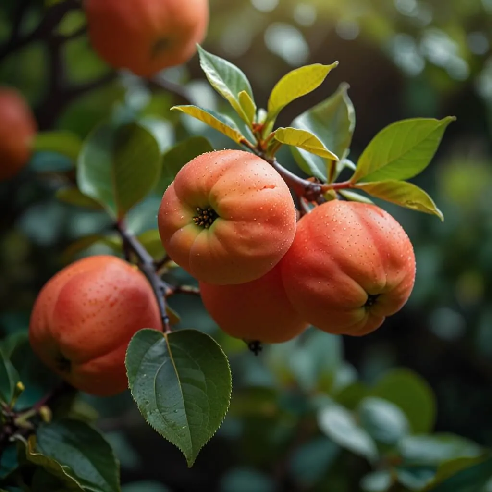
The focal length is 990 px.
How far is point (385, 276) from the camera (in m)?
0.461
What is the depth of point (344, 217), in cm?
46.1
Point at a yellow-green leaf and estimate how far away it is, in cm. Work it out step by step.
Position in the image: (401, 149)
Edge pixels: (351, 178), (455, 118)
Span in the image = sqrt((455 - 351)^2 + (178 - 118)^2) = 120 px
Physical span: about 6.1 cm
Distance = focal length * physical span / span in the image = 990 * 6.1 / 120 = 50.3 cm
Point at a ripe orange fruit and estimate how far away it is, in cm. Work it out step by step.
Position in the image: (92, 322)
Edge pixels: (68, 382), (117, 258)
Span in the image = sqrt((117 - 68)^2 + (382 - 258)^2) = 133 px
Physical span: about 6.7 cm
Distance = focal length * physical span / span in the image = 990 * 6.7 / 133 = 49.9 cm
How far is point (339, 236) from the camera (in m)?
0.455
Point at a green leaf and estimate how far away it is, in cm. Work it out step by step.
Position in the image: (180, 385)
Edge pixels: (154, 330), (203, 444)
Span in the image = sqrt((203 - 154)^2 + (444 - 330)^2) = 124 px
Physical span: about 6.0 cm
Distance = focal length * physical span / span in the image = 990 * 6.0 / 124 = 47.9 cm
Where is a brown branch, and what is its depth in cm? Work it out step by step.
Position in the image: (148, 272)
Edge pixels: (120, 222), (170, 331)
Span in the image = sqrt((170 - 120)^2 + (331 - 222)^2) = 120 px
Physical span: about 6.5 cm
Distance = focal length * physical span / span in the image = 990 * 6.5 / 120 = 53.6 cm
